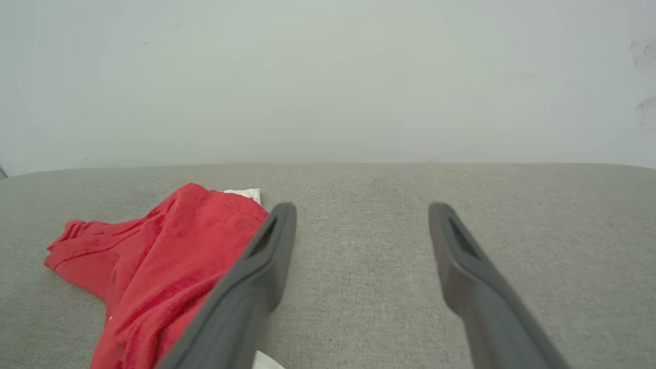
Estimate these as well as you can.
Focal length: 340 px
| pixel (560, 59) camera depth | 50 cm |
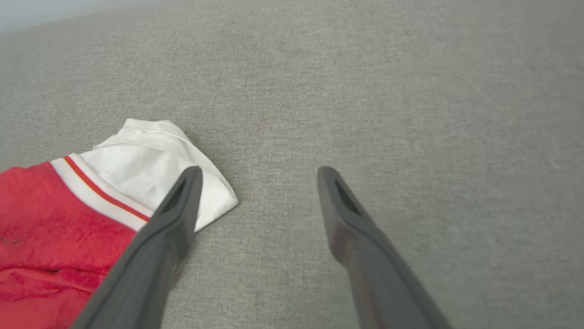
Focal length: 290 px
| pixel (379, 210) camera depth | 19 cm |
